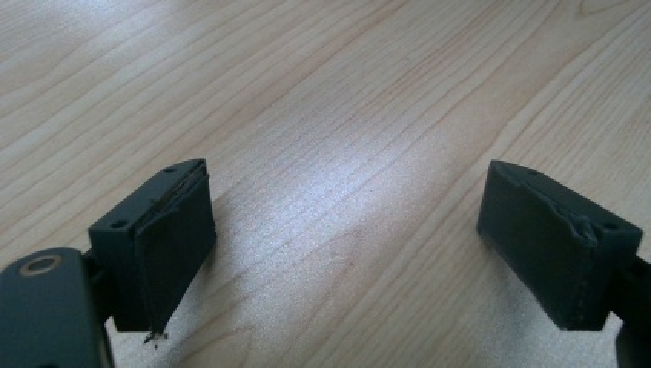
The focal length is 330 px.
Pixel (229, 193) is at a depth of one hundred six millimetres.
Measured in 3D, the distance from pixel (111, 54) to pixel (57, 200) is sixty-one millimetres.
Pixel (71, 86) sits one hundred twenty-two millimetres from the camera.
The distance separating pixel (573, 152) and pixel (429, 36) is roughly seventy millimetres.
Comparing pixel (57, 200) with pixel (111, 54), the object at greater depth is pixel (111, 54).
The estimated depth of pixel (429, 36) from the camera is one hundred thirty-seven millimetres.
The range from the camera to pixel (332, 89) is one hundred twenty-four millimetres.
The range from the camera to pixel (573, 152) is one hundred fifteen millimetres.
